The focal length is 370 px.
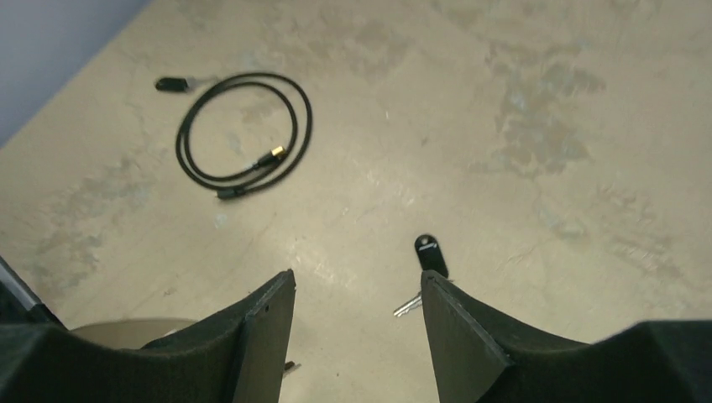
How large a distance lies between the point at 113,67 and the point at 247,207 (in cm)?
31.2

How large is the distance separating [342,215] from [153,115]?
285 millimetres

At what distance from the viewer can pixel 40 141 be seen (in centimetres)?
46.9

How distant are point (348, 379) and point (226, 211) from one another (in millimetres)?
212

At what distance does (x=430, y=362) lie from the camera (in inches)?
12.26

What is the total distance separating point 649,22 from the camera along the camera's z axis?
15.66 inches

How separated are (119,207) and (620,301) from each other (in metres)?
0.514

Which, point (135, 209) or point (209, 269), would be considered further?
point (135, 209)

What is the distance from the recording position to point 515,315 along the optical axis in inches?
12.36

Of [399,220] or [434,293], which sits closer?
[434,293]

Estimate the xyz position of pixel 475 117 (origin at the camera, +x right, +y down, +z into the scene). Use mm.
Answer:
(120, -95, 387)

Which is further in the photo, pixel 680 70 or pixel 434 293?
pixel 680 70

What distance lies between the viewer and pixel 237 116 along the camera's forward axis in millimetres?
435

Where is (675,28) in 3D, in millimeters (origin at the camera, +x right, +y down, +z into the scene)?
(338, -193, 390)

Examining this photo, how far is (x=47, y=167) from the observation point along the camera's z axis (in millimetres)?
451

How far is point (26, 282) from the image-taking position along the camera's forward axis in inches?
15.66

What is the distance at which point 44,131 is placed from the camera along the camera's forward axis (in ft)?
1.555

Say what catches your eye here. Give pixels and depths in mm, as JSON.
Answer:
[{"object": "black-headed key", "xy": [431, 254], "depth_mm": 341}, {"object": "worktop", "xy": [503, 126], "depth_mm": 379}]
